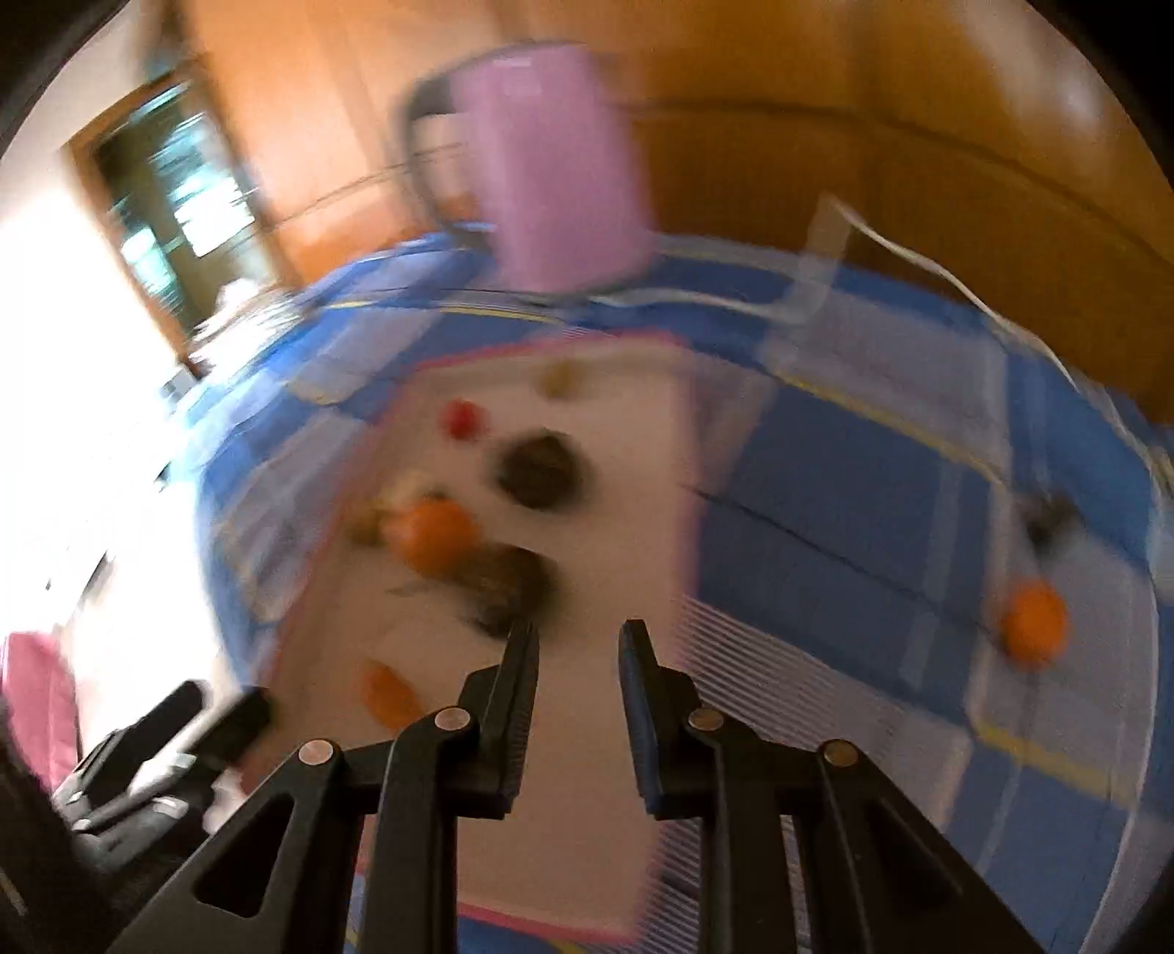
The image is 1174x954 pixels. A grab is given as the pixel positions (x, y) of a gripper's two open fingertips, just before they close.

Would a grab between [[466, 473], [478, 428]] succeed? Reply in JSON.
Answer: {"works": false, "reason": "finger_hits_object"}

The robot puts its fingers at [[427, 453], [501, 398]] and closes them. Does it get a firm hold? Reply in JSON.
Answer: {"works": true}

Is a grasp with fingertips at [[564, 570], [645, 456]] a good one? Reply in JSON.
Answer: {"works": false, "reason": "misses"}

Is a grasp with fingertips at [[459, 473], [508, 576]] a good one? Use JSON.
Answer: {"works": false, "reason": "misses"}

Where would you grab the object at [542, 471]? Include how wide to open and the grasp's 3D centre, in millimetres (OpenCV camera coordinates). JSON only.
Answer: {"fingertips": [[484, 509], [601, 461]], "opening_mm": 66, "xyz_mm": [-18, -14, 235]}

